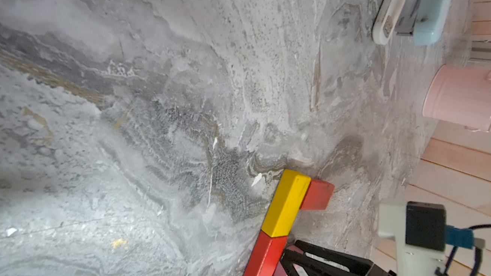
sensor-to-yellow block at (293, 184) distance (cm) = 22.2
approx. length of the yellow block at (293, 184) (cm) = 6.0
the red block at (268, 249)–the yellow block at (293, 184) distance (cm) = 6.2
